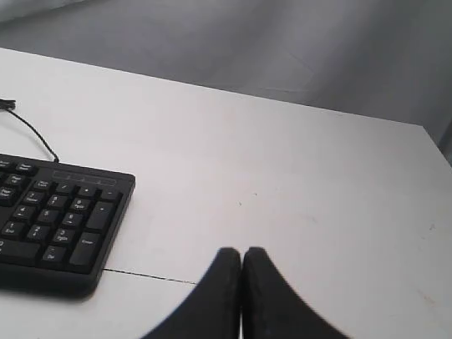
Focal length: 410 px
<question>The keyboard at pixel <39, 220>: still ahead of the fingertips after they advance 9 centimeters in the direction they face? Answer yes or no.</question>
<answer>Yes.</answer>
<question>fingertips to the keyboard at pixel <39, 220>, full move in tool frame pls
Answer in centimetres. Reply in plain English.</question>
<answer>Go 15 centimeters left, 7 centimeters down and 20 centimeters forward.</answer>
